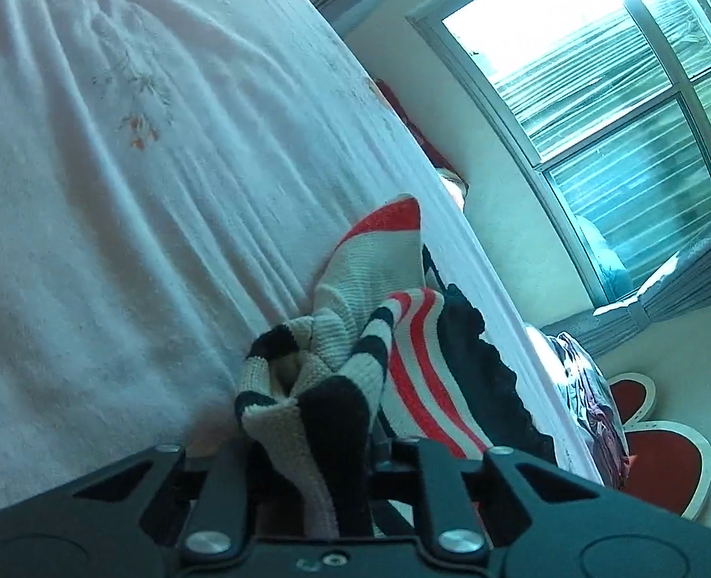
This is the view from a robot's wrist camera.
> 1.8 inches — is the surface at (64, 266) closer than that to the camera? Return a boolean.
False
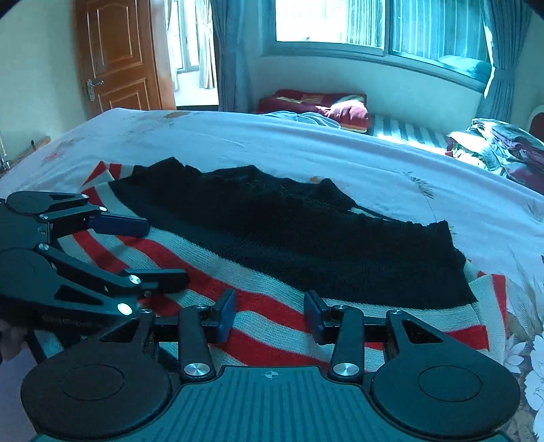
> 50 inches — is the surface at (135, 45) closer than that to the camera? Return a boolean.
False
